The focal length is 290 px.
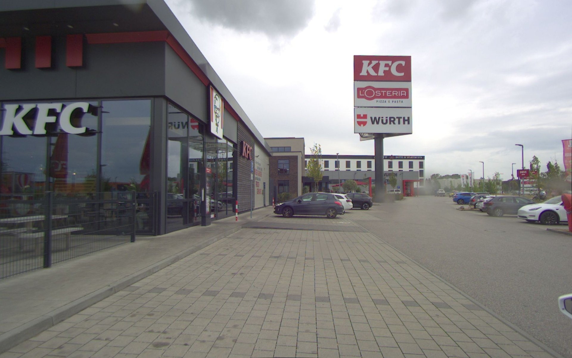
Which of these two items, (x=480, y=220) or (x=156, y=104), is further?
(x=480, y=220)

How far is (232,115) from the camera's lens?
16976mm

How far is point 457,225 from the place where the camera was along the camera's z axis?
13374 millimetres

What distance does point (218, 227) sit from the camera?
10.3 metres

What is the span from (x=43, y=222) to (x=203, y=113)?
794 centimetres

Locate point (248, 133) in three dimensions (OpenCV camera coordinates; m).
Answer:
(-2.92, -3.37, 21.47)

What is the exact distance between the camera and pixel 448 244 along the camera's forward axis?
27.6 feet

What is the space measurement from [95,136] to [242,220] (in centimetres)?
617

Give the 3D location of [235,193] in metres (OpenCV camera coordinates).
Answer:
(-3.18, 0.72, 17.62)

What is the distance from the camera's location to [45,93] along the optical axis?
909cm

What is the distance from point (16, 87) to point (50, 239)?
198 inches

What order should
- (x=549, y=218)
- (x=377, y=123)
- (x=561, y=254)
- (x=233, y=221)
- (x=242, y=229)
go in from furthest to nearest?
(x=377, y=123) → (x=549, y=218) → (x=233, y=221) → (x=242, y=229) → (x=561, y=254)

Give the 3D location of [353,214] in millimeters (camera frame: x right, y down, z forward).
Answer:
(4185, 2046, 18728)

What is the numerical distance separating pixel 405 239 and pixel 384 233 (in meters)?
1.27

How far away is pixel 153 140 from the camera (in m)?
8.90

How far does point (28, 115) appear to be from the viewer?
9131 millimetres

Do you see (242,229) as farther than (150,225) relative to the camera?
Yes

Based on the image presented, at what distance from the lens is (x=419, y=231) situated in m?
11.2

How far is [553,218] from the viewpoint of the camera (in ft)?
50.7

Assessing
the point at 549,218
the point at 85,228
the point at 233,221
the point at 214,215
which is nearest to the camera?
the point at 85,228

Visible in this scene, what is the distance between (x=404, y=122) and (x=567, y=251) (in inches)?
1394

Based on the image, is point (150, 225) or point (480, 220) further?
point (480, 220)

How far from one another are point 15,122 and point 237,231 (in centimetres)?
757
